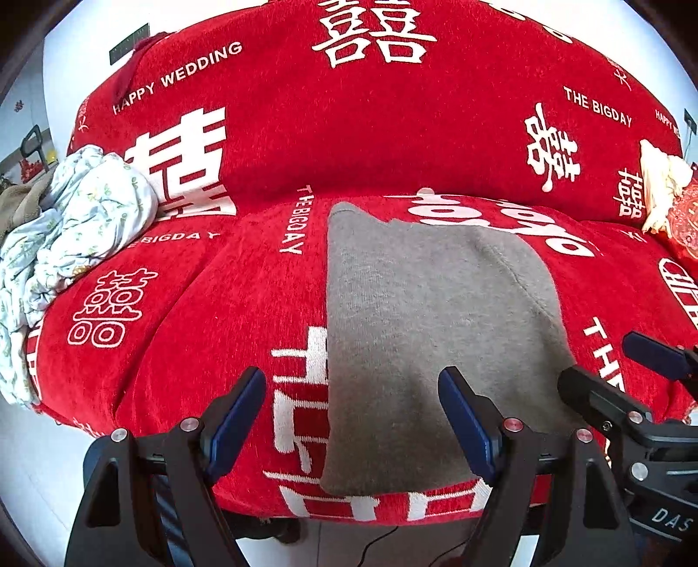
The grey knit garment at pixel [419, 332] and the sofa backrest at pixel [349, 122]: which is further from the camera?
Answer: the sofa backrest
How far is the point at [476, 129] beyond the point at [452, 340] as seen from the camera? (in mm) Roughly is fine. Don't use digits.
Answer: two hundred thirty-three millimetres
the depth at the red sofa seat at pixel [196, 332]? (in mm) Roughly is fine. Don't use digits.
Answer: two hundred sixty-five millimetres
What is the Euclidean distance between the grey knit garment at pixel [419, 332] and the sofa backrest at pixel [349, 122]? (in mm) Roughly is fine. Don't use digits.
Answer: four hundred thirty-seven millimetres
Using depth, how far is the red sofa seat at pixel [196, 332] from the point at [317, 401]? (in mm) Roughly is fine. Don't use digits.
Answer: one hundred sixty-three millimetres
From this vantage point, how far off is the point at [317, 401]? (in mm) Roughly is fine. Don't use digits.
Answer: two hundred nine millimetres
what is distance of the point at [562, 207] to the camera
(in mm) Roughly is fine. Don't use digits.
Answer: four hundred seventy-seven millimetres
